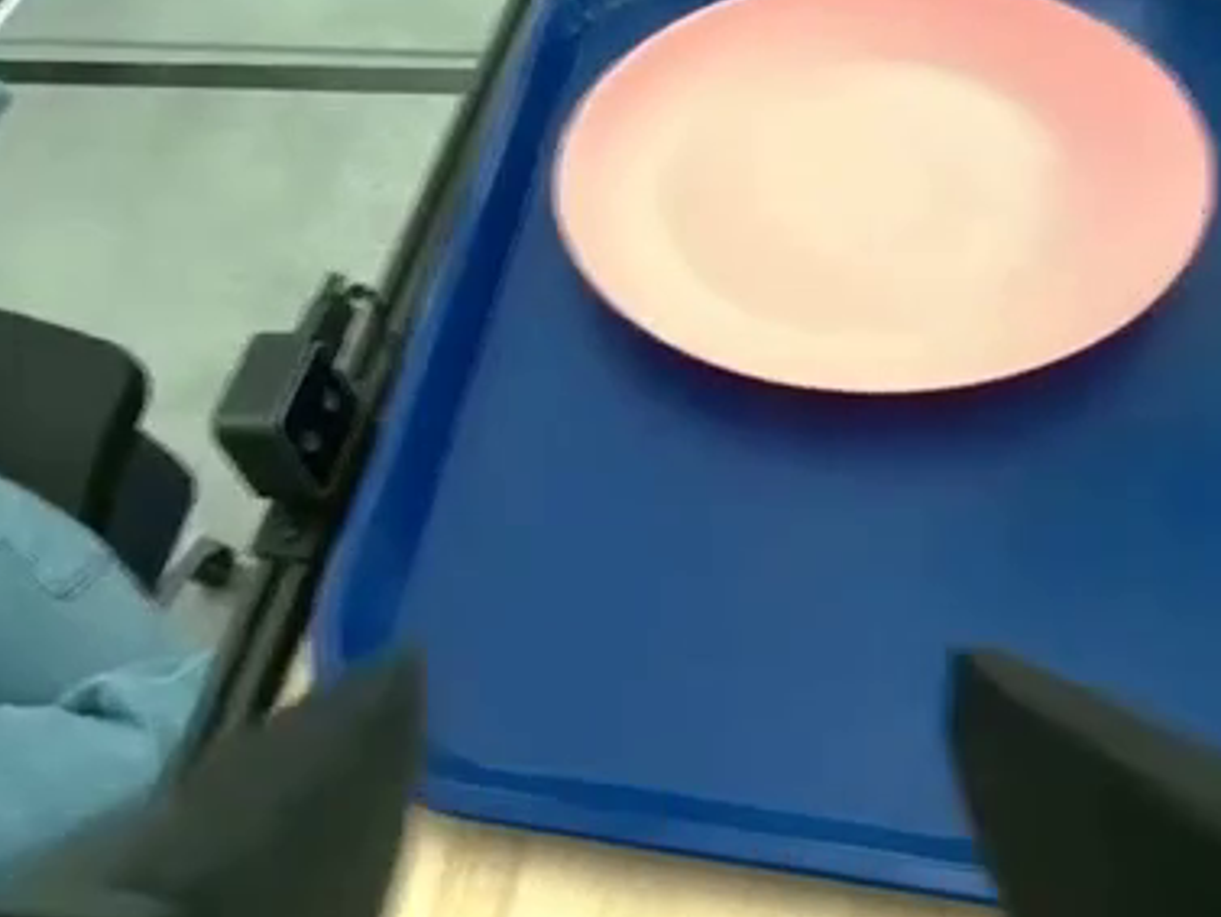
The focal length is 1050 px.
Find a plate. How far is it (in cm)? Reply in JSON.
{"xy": [889, 163], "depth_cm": 45.2}
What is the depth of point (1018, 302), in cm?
39.4
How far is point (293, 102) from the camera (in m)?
2.11
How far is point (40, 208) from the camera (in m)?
2.02
